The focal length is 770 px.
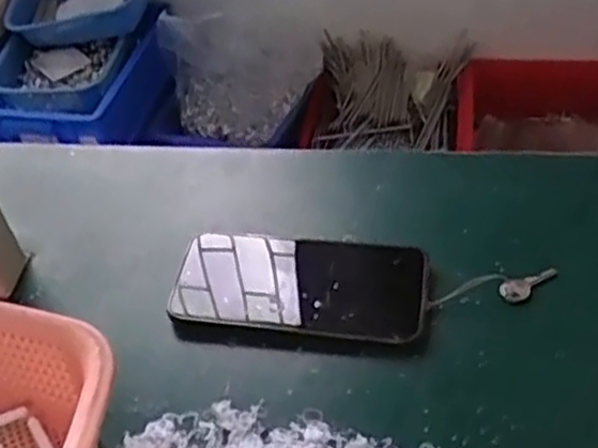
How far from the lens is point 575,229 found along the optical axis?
1.717 ft

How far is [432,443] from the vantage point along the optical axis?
0.416 metres

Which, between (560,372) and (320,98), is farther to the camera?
(320,98)

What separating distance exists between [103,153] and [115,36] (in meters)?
0.909

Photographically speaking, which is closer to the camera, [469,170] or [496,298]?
[496,298]

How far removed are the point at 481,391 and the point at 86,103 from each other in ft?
3.419

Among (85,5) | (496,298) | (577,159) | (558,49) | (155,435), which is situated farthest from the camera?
(558,49)

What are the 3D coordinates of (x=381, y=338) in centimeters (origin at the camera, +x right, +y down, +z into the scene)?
(4.9, 6.9, 46.0)

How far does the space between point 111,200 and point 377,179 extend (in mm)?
208

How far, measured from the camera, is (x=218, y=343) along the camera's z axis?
0.476 metres

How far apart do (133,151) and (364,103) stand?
81.6 cm

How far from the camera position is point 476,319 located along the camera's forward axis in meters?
0.468

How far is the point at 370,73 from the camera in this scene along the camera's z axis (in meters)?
1.435

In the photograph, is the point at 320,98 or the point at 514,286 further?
the point at 320,98

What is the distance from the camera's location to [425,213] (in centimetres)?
54.5

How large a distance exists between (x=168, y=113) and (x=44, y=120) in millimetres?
224

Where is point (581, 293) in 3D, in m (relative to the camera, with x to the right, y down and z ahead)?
(0.174, 0.043, 0.480)

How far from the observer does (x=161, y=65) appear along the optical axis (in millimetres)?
1385

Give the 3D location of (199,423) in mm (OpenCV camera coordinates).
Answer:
(-57, 115, 434)

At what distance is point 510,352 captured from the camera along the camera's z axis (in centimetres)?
45.0

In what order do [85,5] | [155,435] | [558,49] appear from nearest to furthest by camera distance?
[155,435] < [85,5] < [558,49]

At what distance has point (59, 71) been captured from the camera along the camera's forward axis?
1.405 m

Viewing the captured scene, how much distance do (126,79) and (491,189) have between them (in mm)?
892
